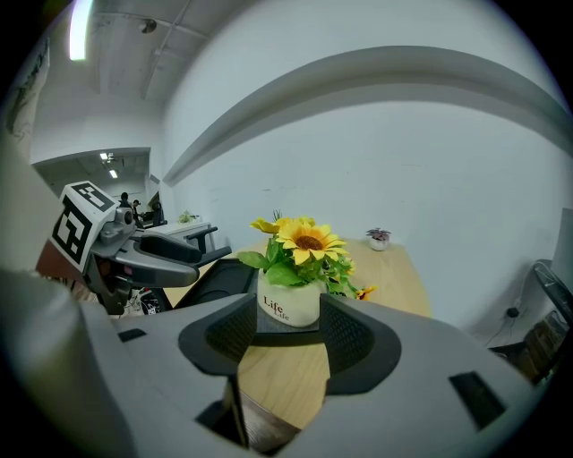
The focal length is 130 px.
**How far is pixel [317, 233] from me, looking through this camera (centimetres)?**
about 18.7 centimetres

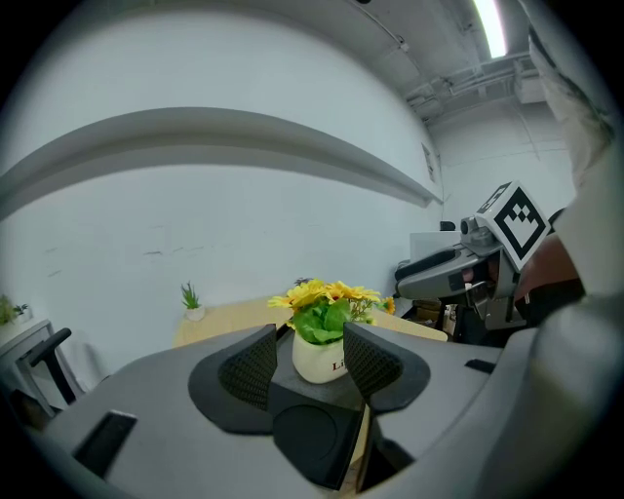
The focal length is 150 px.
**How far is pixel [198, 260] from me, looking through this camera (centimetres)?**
about 49.1 centimetres

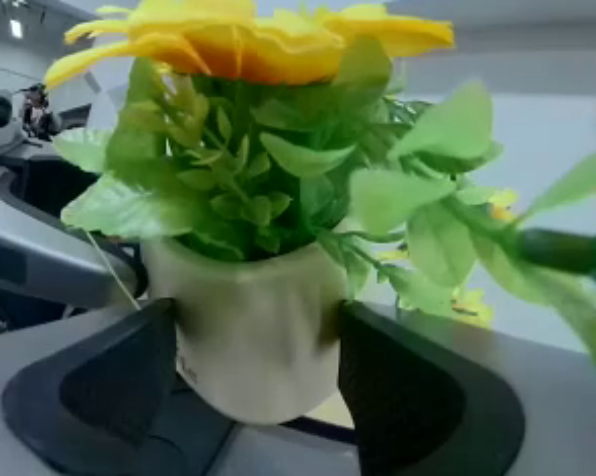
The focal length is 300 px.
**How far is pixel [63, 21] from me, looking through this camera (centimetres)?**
about 359.0 centimetres

